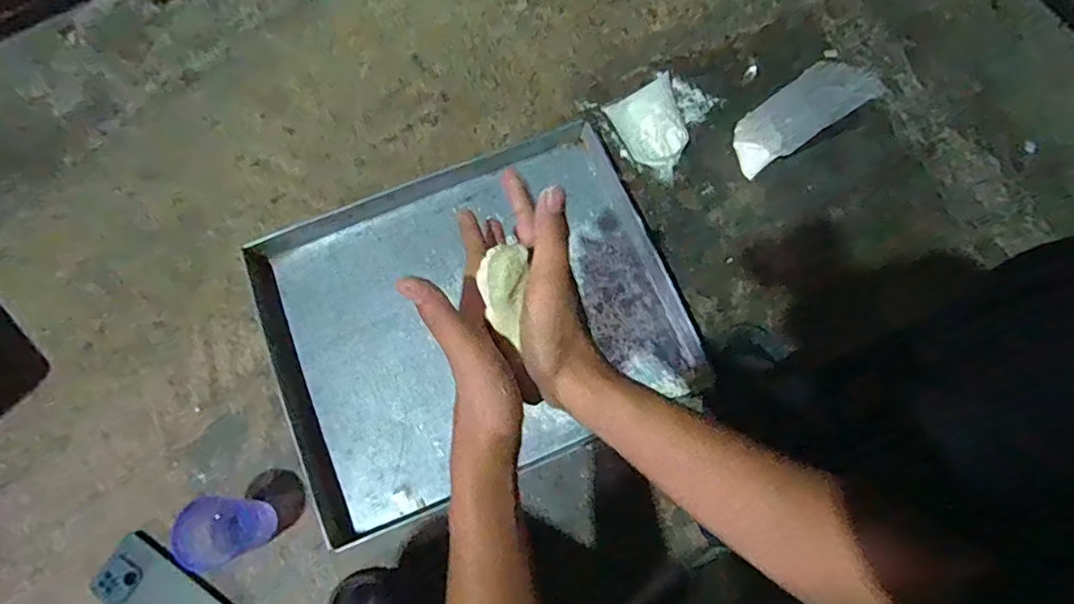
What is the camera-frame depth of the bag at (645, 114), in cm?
84.1
